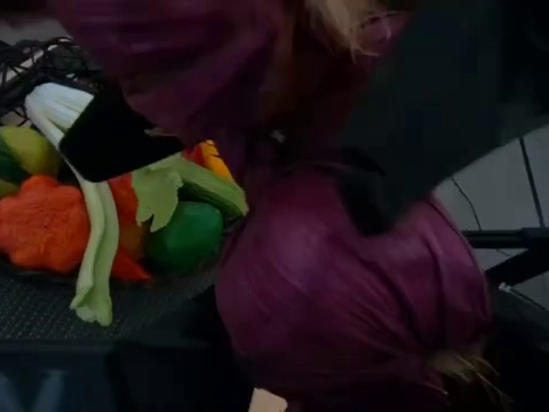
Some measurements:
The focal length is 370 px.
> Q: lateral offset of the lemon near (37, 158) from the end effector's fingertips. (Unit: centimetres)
left 28.0 centimetres
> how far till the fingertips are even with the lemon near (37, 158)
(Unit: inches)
approximately 9.9 inches
